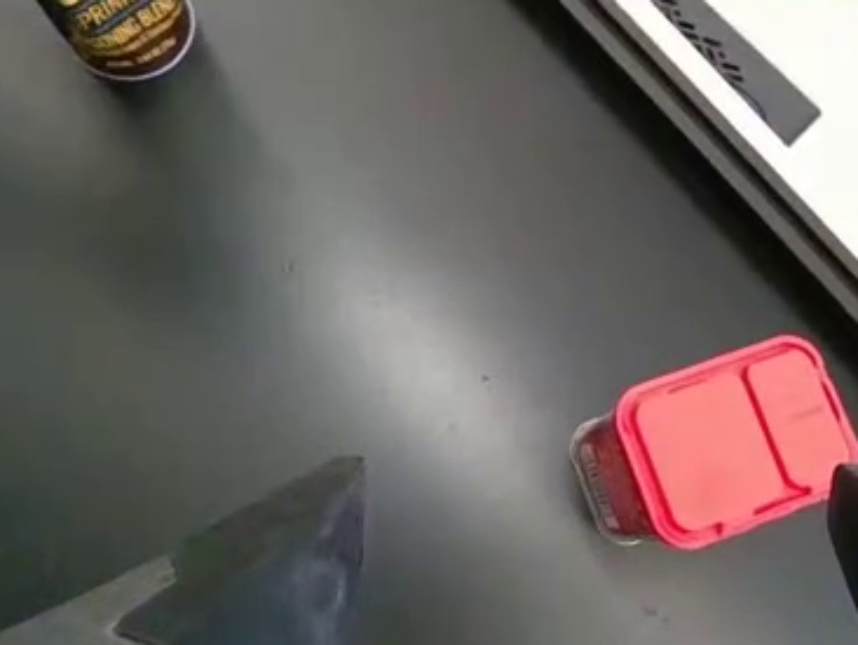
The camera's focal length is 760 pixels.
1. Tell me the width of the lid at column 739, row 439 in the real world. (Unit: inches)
Approximately 2.5in
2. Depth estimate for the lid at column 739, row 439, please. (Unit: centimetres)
Approximately 21.2cm
